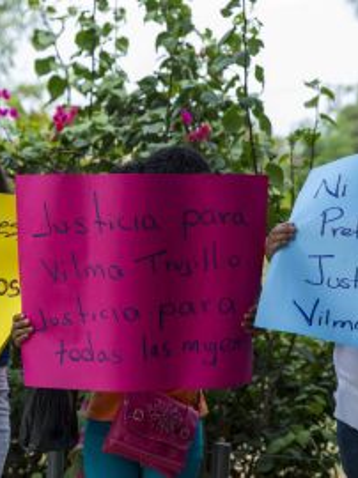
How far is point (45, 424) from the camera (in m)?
3.03
